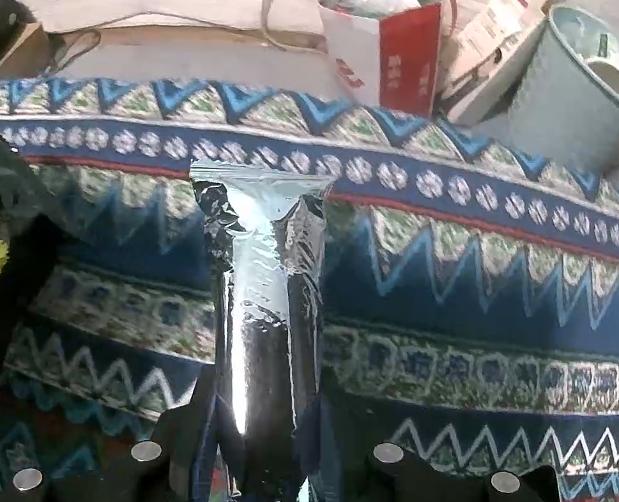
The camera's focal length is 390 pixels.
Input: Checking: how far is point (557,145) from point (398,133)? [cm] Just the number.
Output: 54.9
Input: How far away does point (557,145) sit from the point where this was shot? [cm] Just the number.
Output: 55.1
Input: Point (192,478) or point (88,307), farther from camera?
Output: point (88,307)
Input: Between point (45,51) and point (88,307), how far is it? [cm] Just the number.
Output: 93.1
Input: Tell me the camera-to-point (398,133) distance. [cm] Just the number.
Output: 17.4
